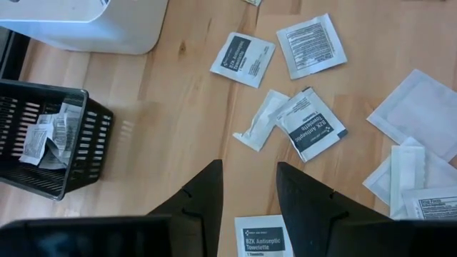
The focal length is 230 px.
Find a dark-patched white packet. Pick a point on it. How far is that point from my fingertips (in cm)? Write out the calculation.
Where the fingertips would meet: pixel (251, 170), depth: about 11.0 cm
Dark-patched white packet: pixel (307, 120), depth: about 21.5 cm
Forward = object depth - fingertip depth = 21.5 - 11.0 = 10.5 cm
Right of the fingertips: about 6.1 cm
Down from the fingertips: about -2.9 cm
Straight-line distance = sqrt(forward^2 + right^2 + down^2) = sqrt(10.5^2 + 6.1^2 + (-2.9)^2) = 12.5 cm
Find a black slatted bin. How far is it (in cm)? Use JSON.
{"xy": [29, 100], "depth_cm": 30.4}
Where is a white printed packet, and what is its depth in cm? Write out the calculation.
Pixel: (311, 46)
Opposite edges: (284, 55), (337, 37)
Size in the image = sqrt((337 - 284)^2 + (55 - 37)^2) = 56 px
True size: about 5.1 cm
Distance from the camera = focal length * true size / size in the image = 230 * 5.1 / 56 = 20.9 cm
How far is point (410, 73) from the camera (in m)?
0.20
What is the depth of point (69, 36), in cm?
25.7
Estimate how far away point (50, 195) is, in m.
0.23
